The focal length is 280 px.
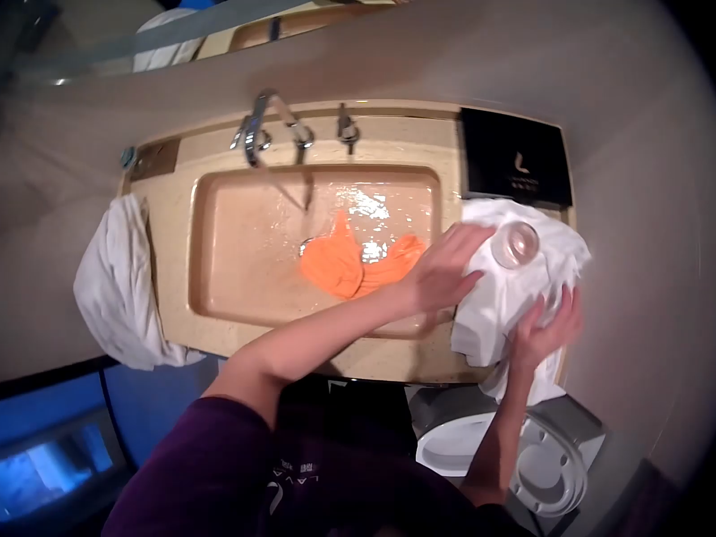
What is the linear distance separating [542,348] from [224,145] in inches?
31.98

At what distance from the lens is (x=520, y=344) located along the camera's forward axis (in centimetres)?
36.6

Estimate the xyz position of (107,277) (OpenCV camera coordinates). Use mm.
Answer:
(-587, 26, 451)

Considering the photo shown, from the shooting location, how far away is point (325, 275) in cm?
62.5

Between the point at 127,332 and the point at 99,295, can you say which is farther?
the point at 127,332

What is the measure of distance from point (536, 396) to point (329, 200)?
67.1 centimetres

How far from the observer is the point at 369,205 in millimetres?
633

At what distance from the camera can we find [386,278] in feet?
2.011

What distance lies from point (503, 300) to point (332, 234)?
1.332ft

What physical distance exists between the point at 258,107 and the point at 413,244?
1.412 ft

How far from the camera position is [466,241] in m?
0.354

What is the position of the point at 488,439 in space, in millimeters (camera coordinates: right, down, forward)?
(227, 286, 362)

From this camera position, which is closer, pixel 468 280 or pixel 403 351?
pixel 468 280

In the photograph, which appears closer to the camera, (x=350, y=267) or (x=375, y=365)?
(x=375, y=365)

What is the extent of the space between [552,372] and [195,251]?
2.979 ft

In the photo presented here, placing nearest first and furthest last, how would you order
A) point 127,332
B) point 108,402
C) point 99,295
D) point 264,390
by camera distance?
point 264,390, point 99,295, point 127,332, point 108,402

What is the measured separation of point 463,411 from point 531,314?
1.150 m

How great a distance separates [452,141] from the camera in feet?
1.670

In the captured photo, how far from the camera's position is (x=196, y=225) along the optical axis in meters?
0.617

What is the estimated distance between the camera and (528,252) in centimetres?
45.6

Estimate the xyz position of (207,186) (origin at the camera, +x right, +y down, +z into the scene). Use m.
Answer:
(-0.393, -0.216, 0.624)

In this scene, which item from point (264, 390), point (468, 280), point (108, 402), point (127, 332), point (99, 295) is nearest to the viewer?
point (264, 390)

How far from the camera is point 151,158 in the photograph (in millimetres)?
580
